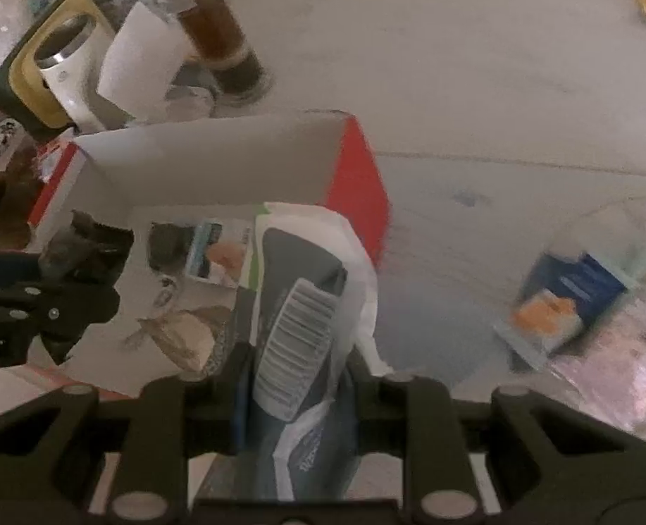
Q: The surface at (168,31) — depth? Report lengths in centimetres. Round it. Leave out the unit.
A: 50
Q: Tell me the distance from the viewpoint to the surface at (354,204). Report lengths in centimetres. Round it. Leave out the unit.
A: 34
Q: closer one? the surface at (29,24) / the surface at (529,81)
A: surface at (529,81)
